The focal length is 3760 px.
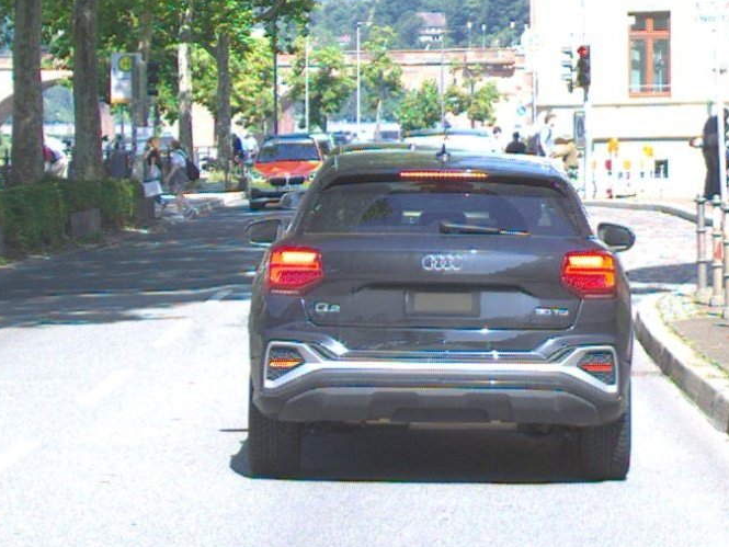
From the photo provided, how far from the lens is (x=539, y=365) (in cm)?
1655

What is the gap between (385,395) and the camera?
16568 millimetres

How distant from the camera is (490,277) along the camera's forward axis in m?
16.6

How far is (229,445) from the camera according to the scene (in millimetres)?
19444

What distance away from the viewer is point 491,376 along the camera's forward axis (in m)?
16.5

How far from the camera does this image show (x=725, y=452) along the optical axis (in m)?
19.6
